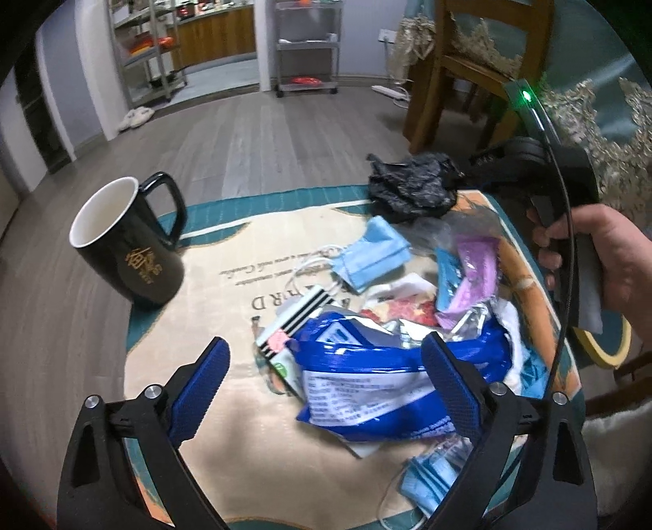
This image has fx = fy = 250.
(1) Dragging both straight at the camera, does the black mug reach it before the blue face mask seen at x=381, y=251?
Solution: yes
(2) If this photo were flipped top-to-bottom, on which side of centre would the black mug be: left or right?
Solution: left
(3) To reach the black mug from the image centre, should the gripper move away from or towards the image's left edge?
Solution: towards
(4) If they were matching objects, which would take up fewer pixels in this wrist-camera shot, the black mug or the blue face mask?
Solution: the blue face mask
